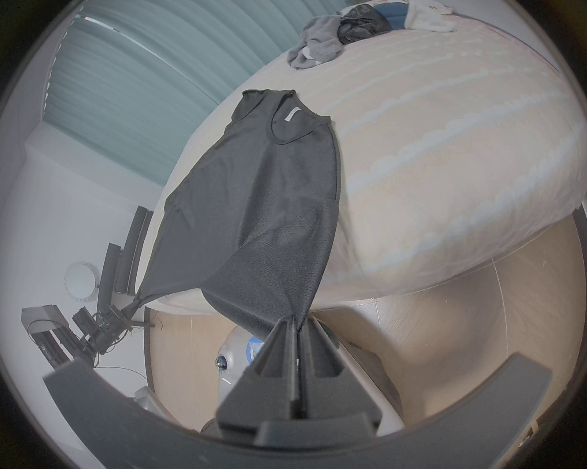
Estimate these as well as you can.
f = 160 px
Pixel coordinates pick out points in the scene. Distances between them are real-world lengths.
spatial distance point x=376, y=100 to point x=310, y=191:
155 mm.
spatial distance point x=423, y=341 to point x=193, y=157:
1055 mm.
spatial distance point x=234, y=132 to point x=329, y=222:
361 mm.
which farther point x=329, y=222 vs point x=234, y=132:
Point x=234, y=132.
distance from camera to point x=423, y=341:
312 mm.
camera depth of point x=310, y=191:
148 mm.
distance camera to point x=376, y=100:
147 mm.
